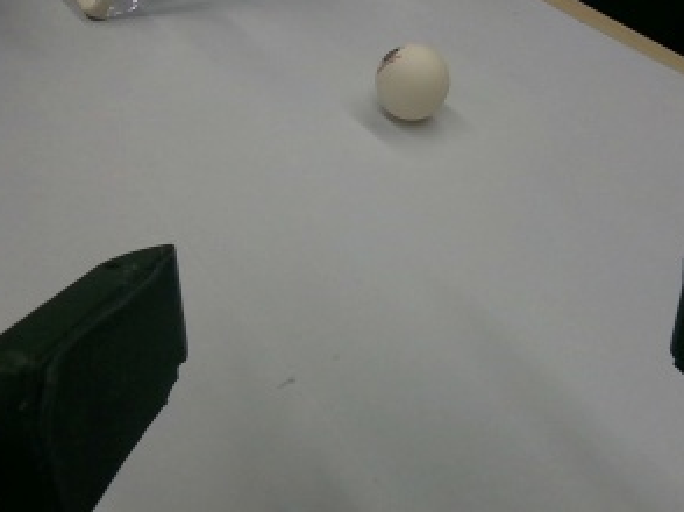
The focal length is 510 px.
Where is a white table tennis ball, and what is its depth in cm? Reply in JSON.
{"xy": [412, 73], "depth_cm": 25.4}
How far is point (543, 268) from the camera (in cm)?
22.1
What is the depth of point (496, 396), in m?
0.176
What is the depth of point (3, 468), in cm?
5.5
